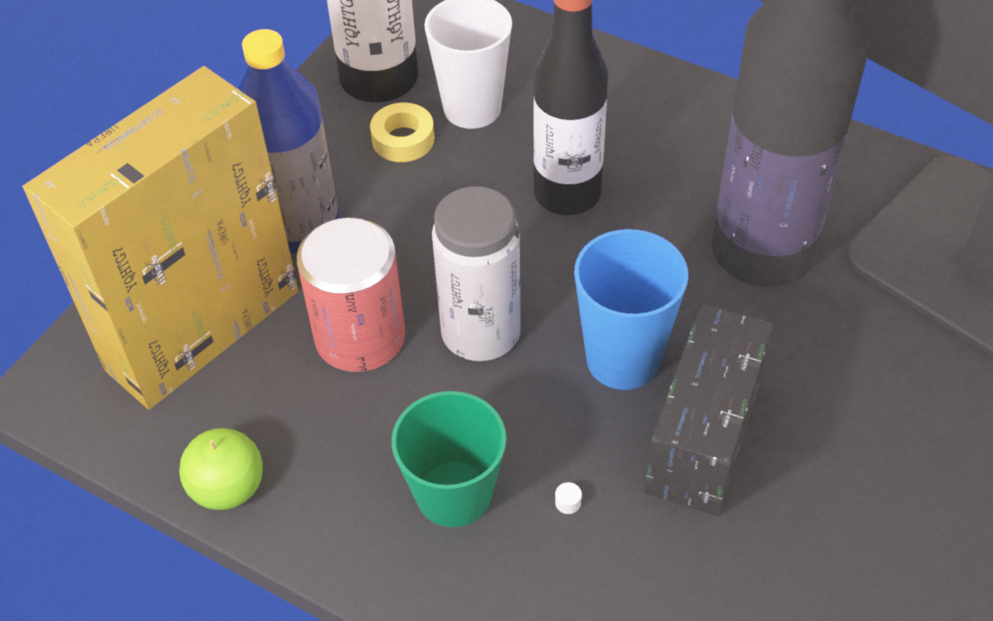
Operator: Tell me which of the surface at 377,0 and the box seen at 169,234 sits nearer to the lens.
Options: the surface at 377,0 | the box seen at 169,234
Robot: the box seen at 169,234
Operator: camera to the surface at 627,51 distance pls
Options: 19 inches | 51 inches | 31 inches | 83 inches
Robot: 51 inches
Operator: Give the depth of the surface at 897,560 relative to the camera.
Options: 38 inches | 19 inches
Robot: 38 inches
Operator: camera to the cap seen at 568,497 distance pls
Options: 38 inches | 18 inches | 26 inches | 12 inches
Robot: 38 inches
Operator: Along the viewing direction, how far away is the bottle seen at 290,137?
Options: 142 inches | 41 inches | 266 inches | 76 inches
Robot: 41 inches
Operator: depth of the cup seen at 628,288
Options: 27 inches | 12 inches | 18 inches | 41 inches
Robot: 41 inches
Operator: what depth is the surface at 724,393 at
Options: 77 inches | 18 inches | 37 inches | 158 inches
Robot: 37 inches
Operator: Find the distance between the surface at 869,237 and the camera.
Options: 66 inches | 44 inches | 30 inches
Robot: 44 inches
